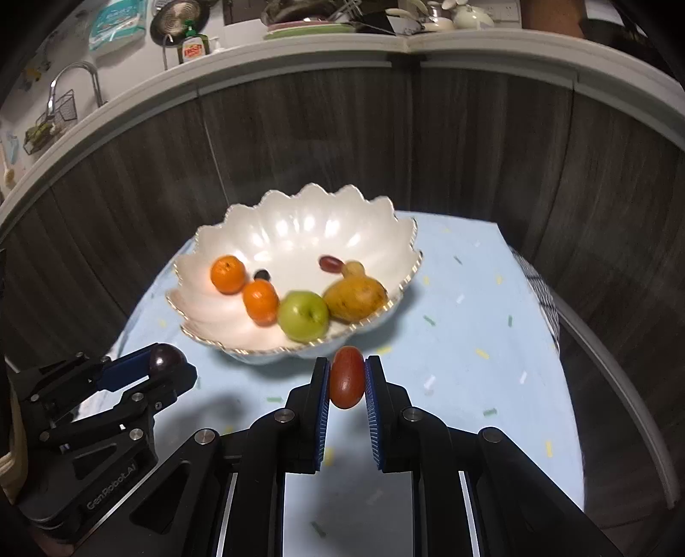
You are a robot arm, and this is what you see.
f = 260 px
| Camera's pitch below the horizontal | 42 degrees |
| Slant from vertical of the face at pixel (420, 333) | 90 degrees |
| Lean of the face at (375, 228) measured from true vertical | 36 degrees |
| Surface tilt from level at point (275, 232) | 45 degrees |
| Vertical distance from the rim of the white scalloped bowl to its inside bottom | 6 cm |
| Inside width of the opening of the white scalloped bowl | 26 cm |
